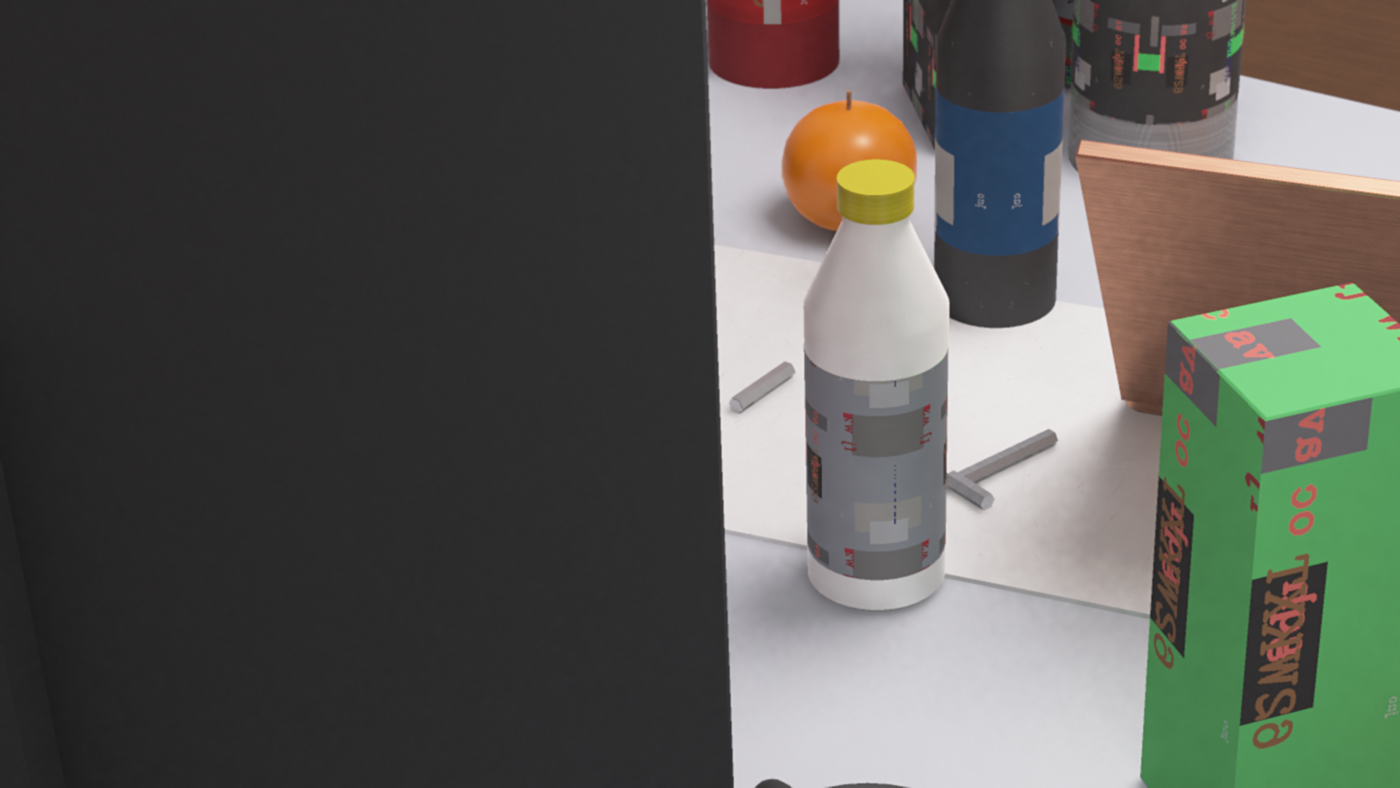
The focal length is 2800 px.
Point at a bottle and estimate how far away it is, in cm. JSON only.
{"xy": [876, 400], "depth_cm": 110.1}
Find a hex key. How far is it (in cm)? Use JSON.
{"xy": [996, 465], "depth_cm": 123.4}
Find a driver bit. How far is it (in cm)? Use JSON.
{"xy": [762, 387], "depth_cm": 129.5}
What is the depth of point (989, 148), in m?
1.30
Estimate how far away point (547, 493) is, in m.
0.84
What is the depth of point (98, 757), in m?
0.92
